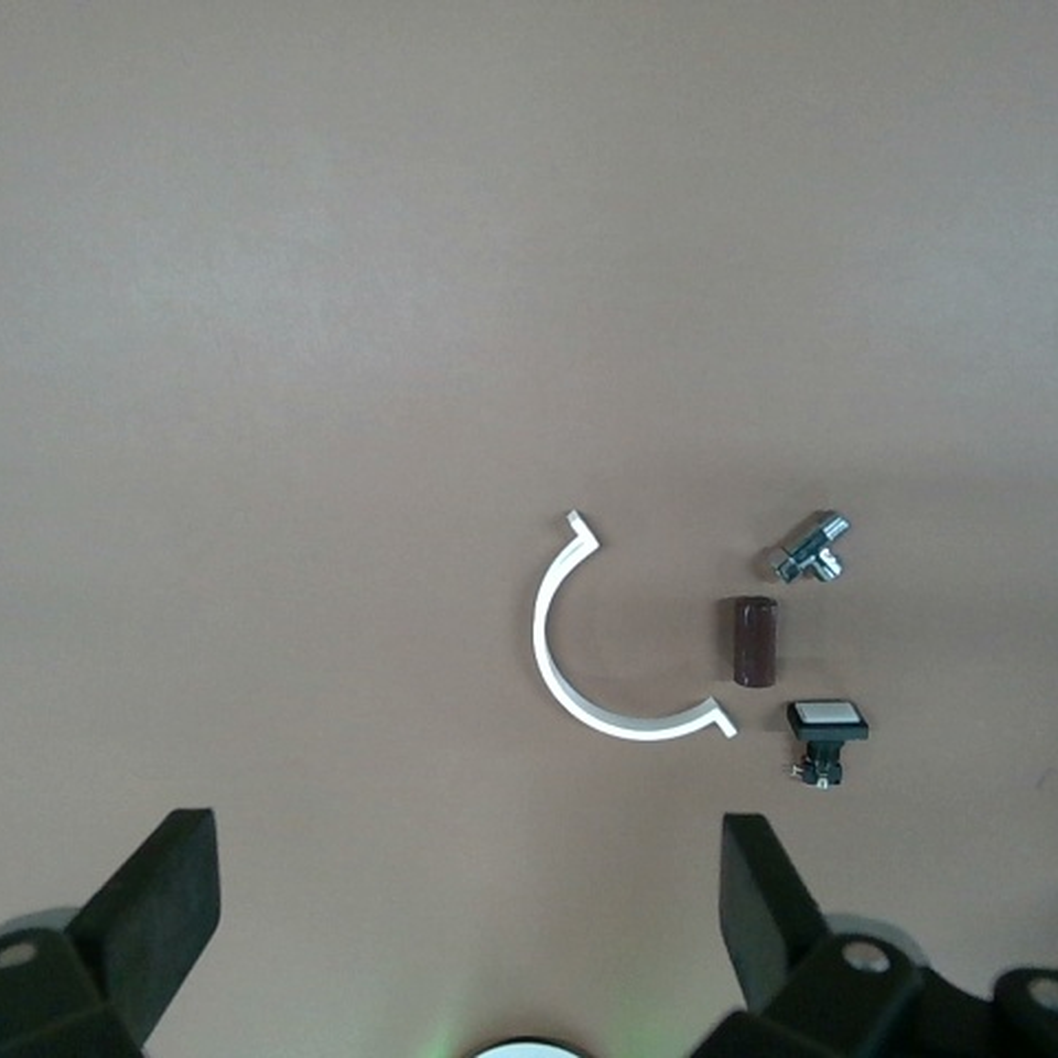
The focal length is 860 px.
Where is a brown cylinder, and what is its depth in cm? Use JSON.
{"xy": [752, 644], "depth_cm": 60.6}
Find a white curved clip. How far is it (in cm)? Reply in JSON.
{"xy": [704, 715], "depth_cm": 61.9}
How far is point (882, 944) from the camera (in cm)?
10.8
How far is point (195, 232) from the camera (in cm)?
58.5
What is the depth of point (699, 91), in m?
0.557
